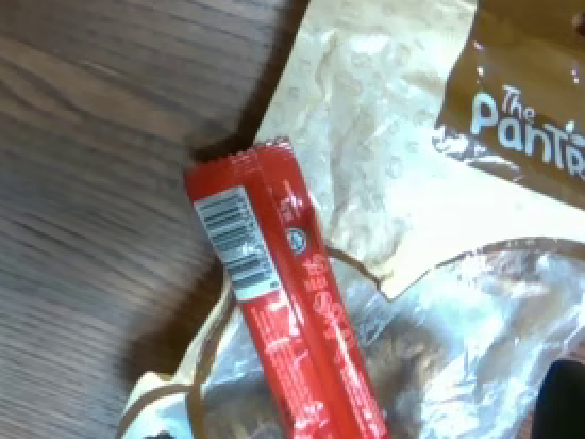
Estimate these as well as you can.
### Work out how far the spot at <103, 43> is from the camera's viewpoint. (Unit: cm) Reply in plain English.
The camera sees the spot at <103, 43> at a depth of 19.7 cm.

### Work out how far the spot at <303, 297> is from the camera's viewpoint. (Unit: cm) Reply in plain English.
The camera sees the spot at <303, 297> at a depth of 20.9 cm.

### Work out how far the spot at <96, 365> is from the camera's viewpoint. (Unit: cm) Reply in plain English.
The camera sees the spot at <96, 365> at a depth of 23.7 cm.

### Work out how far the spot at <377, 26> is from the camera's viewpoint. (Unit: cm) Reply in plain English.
The camera sees the spot at <377, 26> at a depth of 19.9 cm.

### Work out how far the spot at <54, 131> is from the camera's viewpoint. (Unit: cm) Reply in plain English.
The camera sees the spot at <54, 131> at a depth of 20.4 cm.

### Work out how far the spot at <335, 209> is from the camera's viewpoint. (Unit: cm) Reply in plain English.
The camera sees the spot at <335, 209> at a depth of 21.0 cm.

